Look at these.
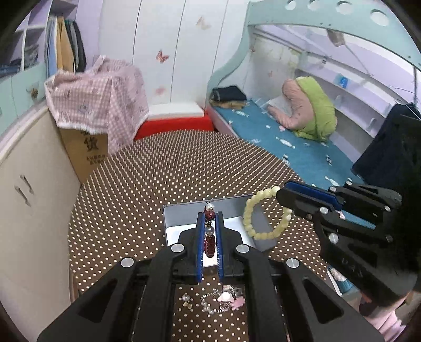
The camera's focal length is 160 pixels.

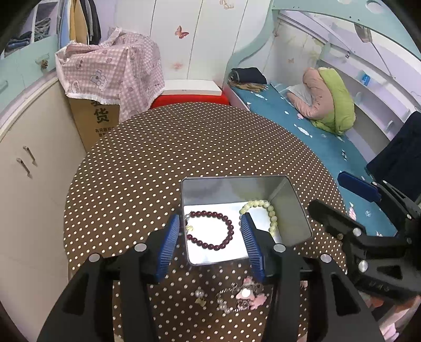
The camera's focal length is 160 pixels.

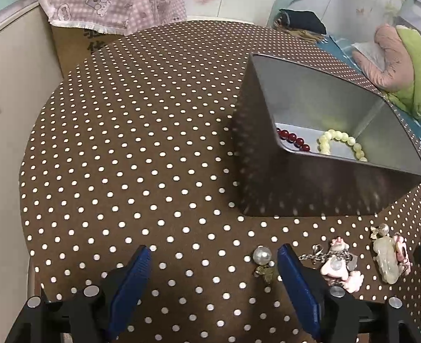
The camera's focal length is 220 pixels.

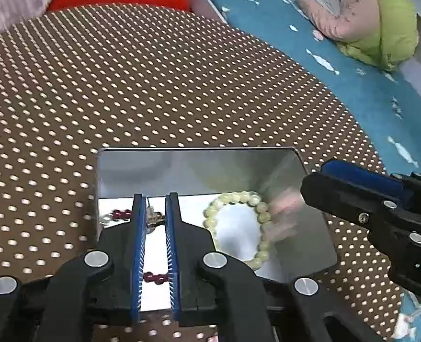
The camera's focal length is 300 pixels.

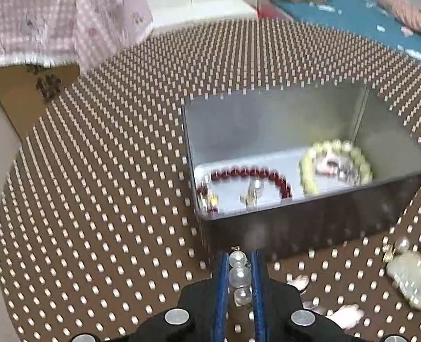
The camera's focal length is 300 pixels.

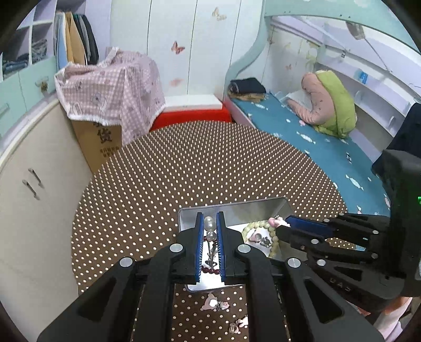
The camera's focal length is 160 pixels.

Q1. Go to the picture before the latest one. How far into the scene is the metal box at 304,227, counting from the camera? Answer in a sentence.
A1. The metal box at 304,227 sits about 169 mm away.

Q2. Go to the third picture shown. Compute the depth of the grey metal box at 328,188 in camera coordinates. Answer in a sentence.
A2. It's roughly 117 mm from the lens.

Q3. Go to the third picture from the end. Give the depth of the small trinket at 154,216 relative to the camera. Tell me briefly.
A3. 224 mm or so.

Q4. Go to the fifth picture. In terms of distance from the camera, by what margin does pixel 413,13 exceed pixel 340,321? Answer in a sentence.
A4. Depth difference is 944 mm.

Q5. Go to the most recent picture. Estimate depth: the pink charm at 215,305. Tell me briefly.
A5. Looks like 159 mm.

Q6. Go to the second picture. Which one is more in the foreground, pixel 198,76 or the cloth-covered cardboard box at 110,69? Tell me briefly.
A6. The cloth-covered cardboard box at 110,69.

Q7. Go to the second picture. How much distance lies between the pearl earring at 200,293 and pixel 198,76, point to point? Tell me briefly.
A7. Somewhere around 1739 mm.

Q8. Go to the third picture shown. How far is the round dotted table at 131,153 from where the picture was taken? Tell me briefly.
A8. Close to 164 mm.

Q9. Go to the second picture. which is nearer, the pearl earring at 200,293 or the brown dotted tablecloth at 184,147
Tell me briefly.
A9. Going with the pearl earring.

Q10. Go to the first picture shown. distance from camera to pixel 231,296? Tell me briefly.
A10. Looks like 192 mm.

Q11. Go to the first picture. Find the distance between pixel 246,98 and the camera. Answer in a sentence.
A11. The depth is 1481 mm.

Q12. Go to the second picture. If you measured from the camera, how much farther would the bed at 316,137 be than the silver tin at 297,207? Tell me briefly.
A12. Around 893 mm deeper.

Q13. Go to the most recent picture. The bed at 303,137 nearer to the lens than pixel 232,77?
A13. yes

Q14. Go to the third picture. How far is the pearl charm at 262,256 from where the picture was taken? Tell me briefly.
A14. Roughly 128 mm.

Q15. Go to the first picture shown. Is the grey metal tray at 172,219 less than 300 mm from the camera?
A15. yes

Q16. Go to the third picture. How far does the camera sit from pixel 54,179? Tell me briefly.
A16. Approximately 141 mm.

